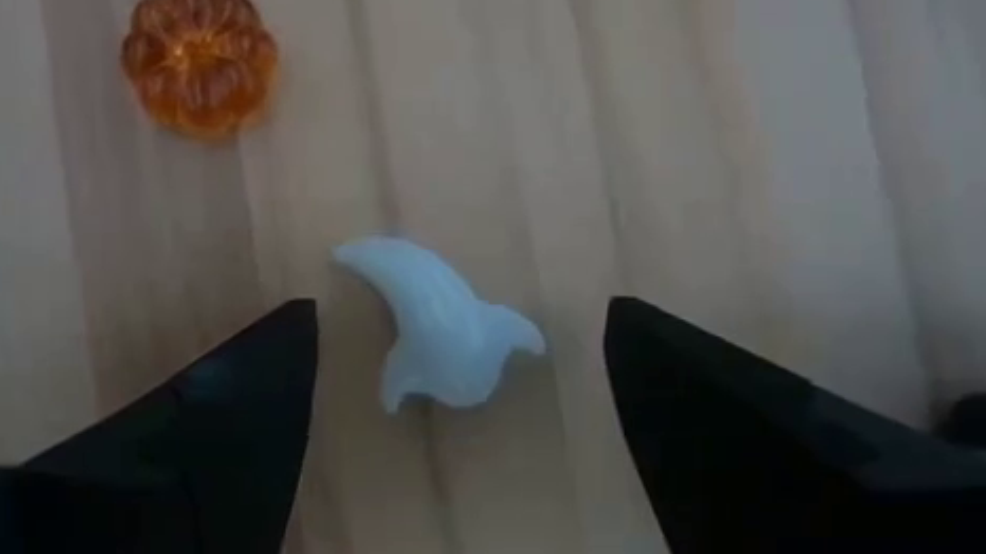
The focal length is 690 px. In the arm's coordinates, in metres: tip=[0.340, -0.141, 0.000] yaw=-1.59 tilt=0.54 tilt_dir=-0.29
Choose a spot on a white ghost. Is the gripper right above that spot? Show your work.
White ghost: pixel (436, 337)
Spot straight below the gripper: (457, 326)
Offset right in the image ≈ -0.003 m
Offset up in the image ≈ -0.002 m
Image right, in the arm's axes = (cos(yaw), sin(yaw)) = (cos(-1.59), sin(-1.59)) = (-0.019, -1.000)
Image up, in the arm's axes = (-sin(yaw), cos(yaw)) = (1.000, -0.019)
Move = offset right × image right + offset up × image up = -0.003 × (-0.019, -1.000) + (-0.002) × (1.000, -0.019) = (-0.002, 0.003) m
Goal = tip + move = (0.340, -0.141) + (-0.002, 0.003) = (0.338, -0.138) m
Distance to move = √((-0.002)² + 0.003²) = 0.004 m
Lined up (within 0.02 m)? 0.004 < 0.02, so yes
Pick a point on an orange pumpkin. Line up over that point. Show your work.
Orange pumpkin: pixel (197, 51)
Spot straight below the gripper: (457, 326)
Offset right in the image ≈ -0.042 m
Offset up in the image ≈ 0.041 m
Image right, in the arm's axes = (cos(yaw), sin(yaw)) = (cos(-1.59), sin(-1.59)) = (-0.019, -1.000)
Image up, in the arm's axes = (-sin(yaw), cos(yaw)) = (1.000, -0.019)
Move = offset right × image right + offset up × image up = -0.042 × (-0.019, -1.000) + 0.041 × (1.000, -0.019) = (0.042, 0.041) m
Goal = tip + move = (0.340, -0.141) + (0.042, 0.041) = (0.382, -0.100) m
Distance to move = √(0.042² + 0.041²) = 0.059 m
Lined up to begin with (within 0.02 m)? 0.059 ≥ 0.02, so no
